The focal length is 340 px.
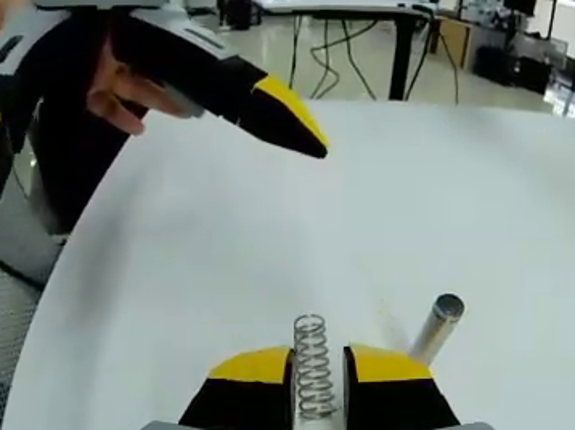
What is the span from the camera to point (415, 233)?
230mm

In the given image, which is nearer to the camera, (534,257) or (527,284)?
(527,284)

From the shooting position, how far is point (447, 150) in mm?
344

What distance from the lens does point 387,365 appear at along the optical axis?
89 mm

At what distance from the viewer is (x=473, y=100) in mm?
3088

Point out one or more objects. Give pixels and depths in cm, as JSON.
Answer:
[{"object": "pin", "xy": [436, 324], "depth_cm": 11.1}, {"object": "spring", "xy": [312, 363], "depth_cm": 14.4}]

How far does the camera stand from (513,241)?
220 millimetres

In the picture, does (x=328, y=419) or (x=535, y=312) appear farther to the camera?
(x=535, y=312)

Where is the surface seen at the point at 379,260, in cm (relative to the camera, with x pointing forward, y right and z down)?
(20.9, 5.8, 2.9)

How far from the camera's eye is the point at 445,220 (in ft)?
0.794

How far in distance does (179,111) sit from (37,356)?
17.3 centimetres

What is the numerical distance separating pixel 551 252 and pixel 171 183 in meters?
0.320

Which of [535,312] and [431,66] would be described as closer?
[535,312]

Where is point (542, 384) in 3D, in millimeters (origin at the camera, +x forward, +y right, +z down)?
(125, 132, 92)

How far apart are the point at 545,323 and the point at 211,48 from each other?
0.815 feet

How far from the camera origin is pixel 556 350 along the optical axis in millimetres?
140

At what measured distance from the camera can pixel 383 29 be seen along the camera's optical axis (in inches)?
166.21

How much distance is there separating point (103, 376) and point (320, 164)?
0.811 ft
